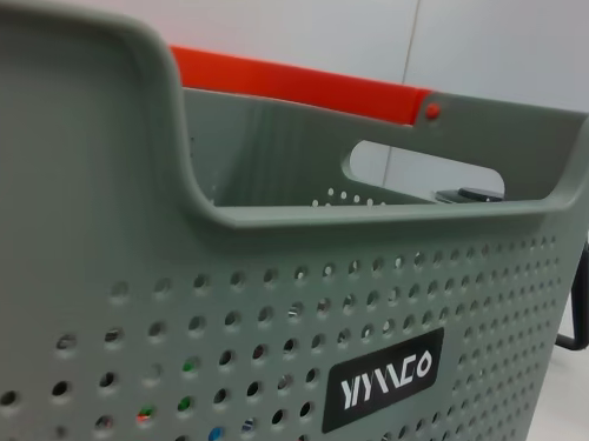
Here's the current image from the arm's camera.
**Question:** In this image, is the point at (53, 61) over 6 centimetres away from the camera?
**Answer:** yes

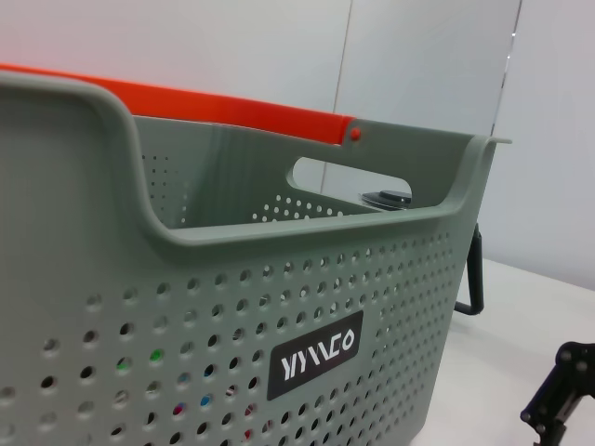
**Question:** In this image, is the point at (397, 417) over 10 centimetres away from the camera?
**Answer:** yes

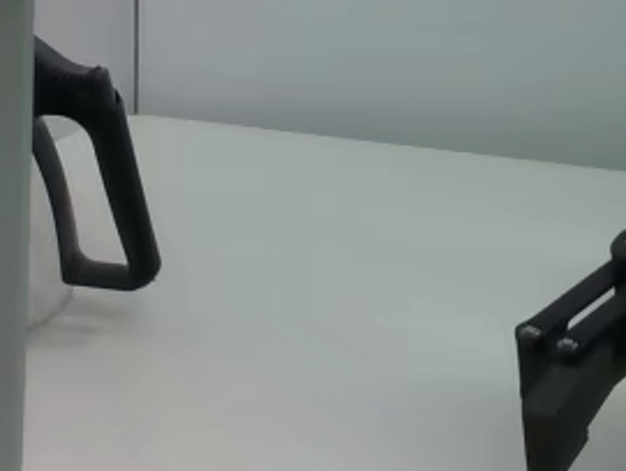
**Question:** In this image, is the point at (135, 252) over 30 centimetres away from the camera?
**Answer:** yes

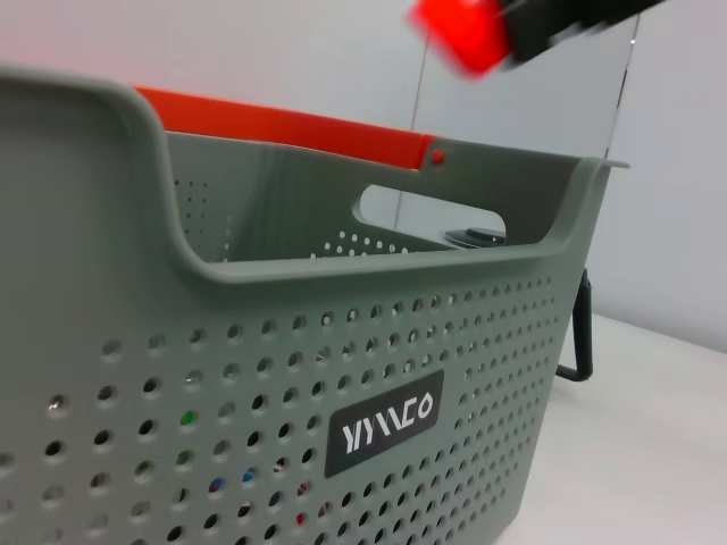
**Question:** In this image, is the point at (645, 307) over 40 centimetres away from the camera?
**Answer:** yes

